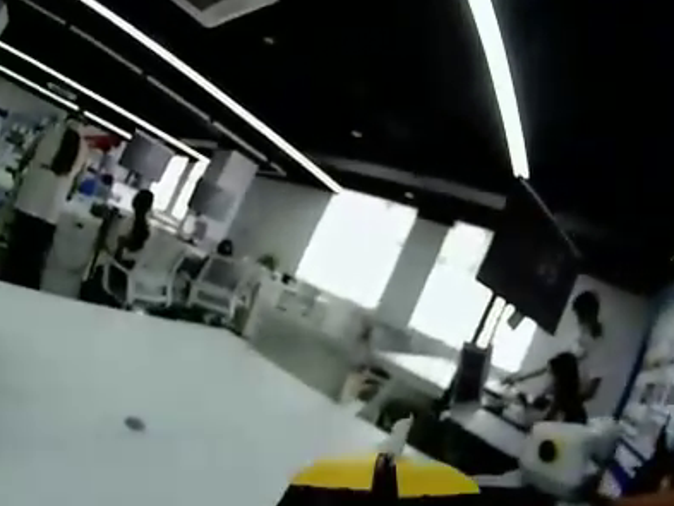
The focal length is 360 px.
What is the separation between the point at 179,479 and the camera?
422 millimetres

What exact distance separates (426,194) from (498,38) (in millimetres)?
3479

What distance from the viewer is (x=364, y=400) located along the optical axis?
2.397m

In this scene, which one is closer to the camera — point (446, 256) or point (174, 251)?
point (174, 251)

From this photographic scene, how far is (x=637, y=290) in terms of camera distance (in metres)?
3.391

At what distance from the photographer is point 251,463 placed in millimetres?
555

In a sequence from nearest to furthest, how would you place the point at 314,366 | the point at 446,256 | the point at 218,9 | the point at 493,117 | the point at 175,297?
the point at 314,366
the point at 218,9
the point at 493,117
the point at 175,297
the point at 446,256

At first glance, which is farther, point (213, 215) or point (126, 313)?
point (213, 215)

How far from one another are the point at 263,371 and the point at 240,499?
0.657 meters

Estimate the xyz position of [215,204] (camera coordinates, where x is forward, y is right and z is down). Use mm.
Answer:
(3790, -1331, -531)

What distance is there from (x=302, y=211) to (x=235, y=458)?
5798mm

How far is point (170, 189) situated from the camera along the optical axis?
6506 millimetres

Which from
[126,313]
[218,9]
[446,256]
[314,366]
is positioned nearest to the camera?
[126,313]

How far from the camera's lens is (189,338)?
1.085 m

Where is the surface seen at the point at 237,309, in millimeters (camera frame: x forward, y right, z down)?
(3734, -1064, 581)

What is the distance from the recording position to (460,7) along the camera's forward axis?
1.835 metres

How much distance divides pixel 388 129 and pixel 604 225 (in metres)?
2.736

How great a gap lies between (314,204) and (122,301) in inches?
163.17

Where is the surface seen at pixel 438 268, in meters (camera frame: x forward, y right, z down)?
(5.045, 1.438, 0.215)

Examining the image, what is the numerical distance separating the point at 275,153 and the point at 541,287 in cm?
569.5

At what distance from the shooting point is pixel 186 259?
137.48 inches

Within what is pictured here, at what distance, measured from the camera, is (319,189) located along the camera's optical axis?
6.248m
